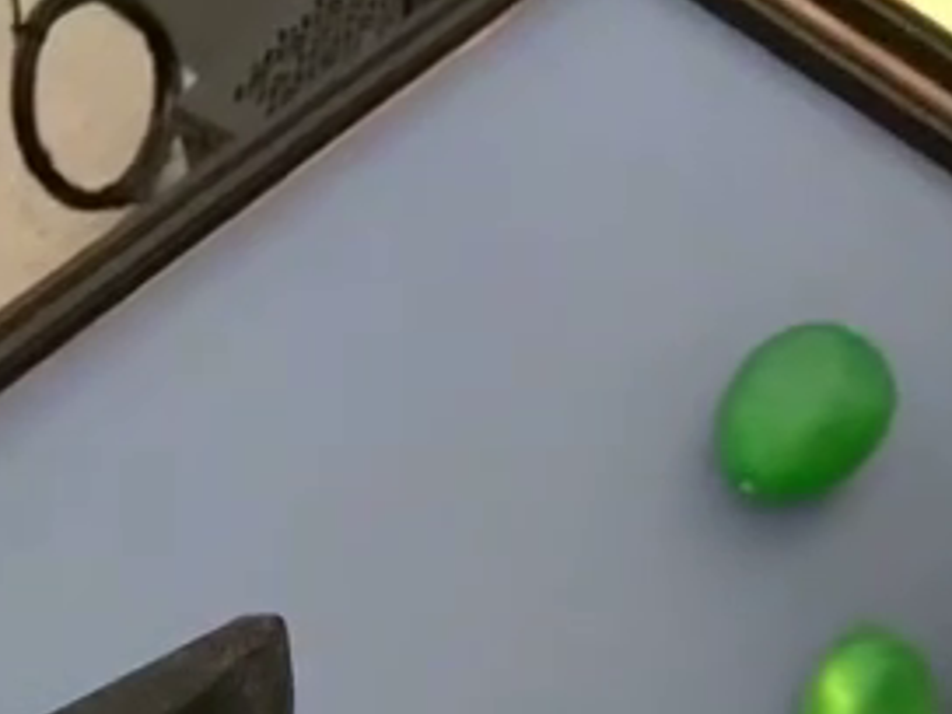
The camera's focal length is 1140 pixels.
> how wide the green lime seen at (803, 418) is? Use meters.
Best guess: 0.085 meters.
